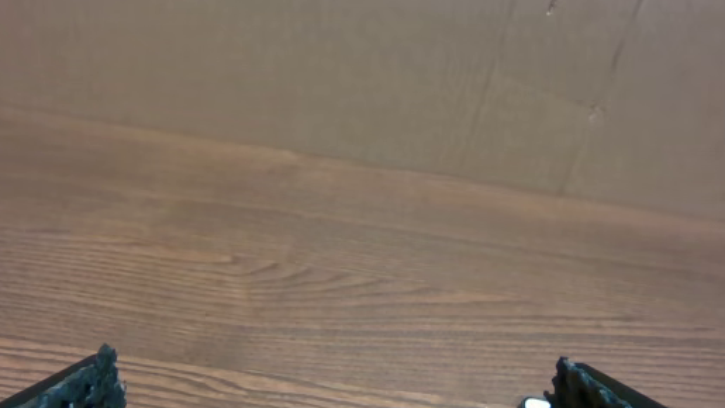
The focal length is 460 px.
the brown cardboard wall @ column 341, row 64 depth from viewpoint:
57.8 cm
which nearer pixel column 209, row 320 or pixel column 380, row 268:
pixel column 209, row 320
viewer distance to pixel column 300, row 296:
36.7 cm
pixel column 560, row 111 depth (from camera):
60.7 cm
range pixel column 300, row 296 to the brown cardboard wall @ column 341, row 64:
32.8 cm
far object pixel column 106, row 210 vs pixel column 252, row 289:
pixel column 106, row 210
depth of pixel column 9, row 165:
46.4 cm
